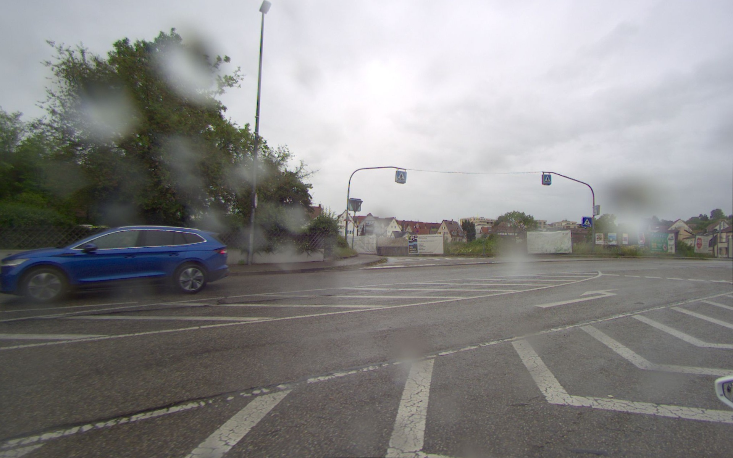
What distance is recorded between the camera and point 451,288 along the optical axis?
10222 mm

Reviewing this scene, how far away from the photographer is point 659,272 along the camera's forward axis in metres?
15.1

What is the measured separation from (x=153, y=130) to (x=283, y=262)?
22.9 feet

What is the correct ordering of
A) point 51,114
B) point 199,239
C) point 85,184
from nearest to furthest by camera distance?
1. point 199,239
2. point 51,114
3. point 85,184

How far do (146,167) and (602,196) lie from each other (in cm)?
3185

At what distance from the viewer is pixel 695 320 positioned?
22.4ft

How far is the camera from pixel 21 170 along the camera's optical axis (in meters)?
31.6

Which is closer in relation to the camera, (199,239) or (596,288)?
(199,239)

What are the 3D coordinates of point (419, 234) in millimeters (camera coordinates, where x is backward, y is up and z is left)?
(-35553, -283, -4755)

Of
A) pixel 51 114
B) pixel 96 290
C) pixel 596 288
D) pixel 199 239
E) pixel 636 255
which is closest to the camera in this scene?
pixel 96 290

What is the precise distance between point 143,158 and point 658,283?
18.6 meters

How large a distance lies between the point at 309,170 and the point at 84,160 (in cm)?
1267

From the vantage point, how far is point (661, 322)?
664cm

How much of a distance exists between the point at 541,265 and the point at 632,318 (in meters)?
10.8

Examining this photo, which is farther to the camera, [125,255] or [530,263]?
[530,263]

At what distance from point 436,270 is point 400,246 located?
22.6 meters

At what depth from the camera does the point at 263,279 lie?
1153 cm

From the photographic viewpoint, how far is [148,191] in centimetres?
1408

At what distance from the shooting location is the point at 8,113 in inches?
1144

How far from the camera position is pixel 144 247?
28.8 ft

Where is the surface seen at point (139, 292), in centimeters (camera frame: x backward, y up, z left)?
(-876, -136, 534)

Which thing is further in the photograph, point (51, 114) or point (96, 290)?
point (51, 114)

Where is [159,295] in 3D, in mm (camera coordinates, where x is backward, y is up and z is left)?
(-8729, -1421, 4872)
